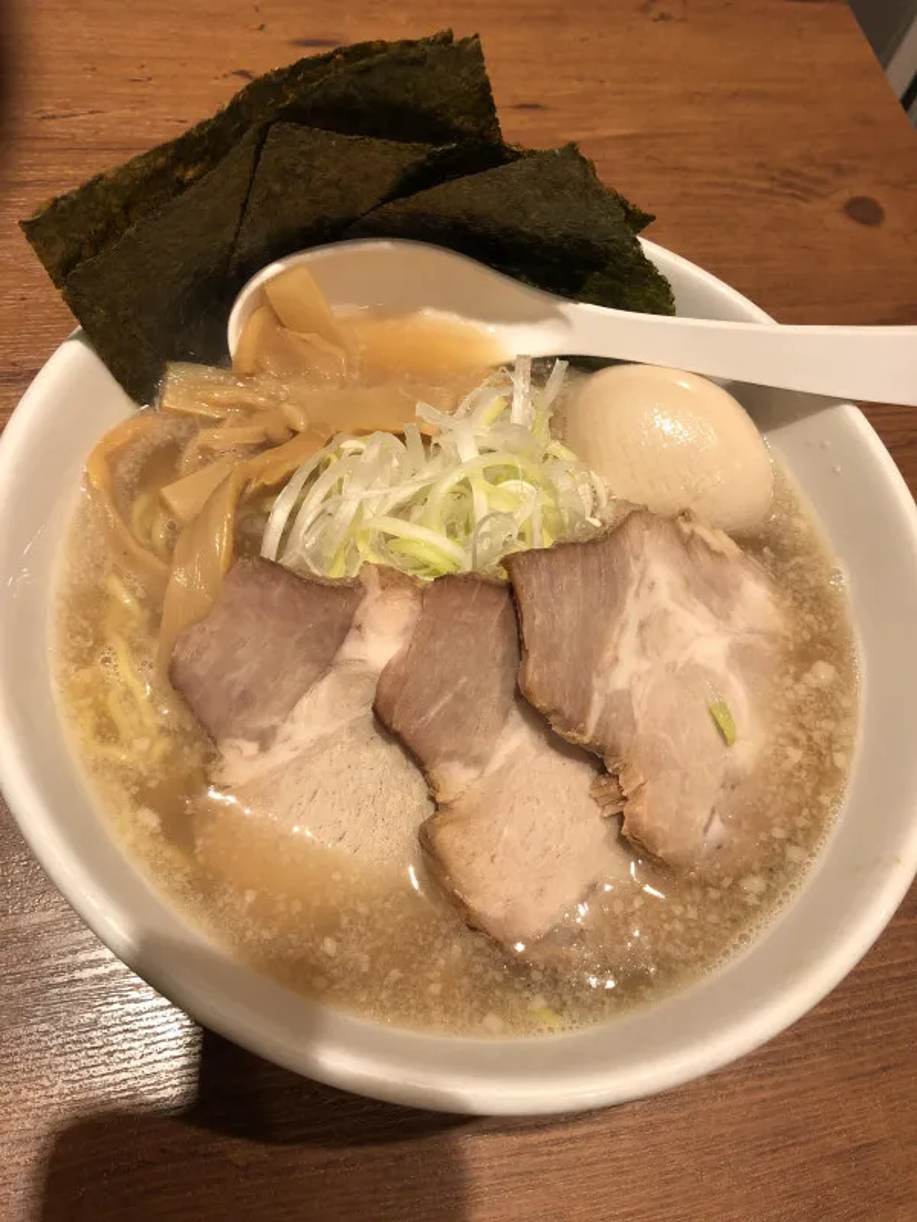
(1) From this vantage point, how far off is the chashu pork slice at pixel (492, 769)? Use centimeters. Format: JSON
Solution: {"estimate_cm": 25.0}
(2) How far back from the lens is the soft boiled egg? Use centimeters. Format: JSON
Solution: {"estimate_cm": 28.7}
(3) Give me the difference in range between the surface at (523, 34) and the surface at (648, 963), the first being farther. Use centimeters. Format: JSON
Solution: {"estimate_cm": 13.4}
